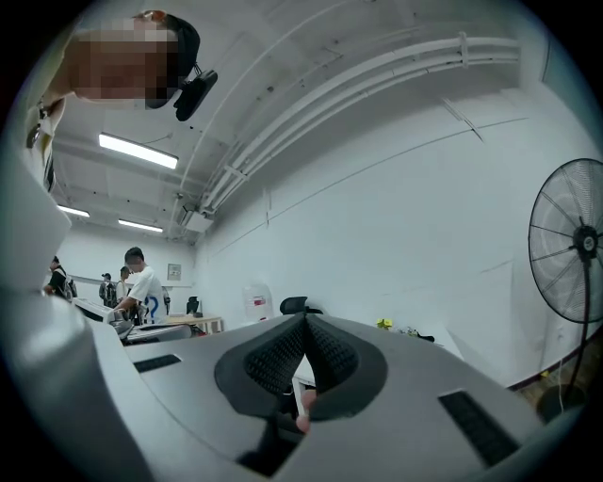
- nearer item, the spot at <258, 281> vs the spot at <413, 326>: the spot at <413, 326>
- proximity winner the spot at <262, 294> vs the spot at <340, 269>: the spot at <340, 269>
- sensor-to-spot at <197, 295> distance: 3.9 m
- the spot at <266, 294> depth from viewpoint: 1.8 m
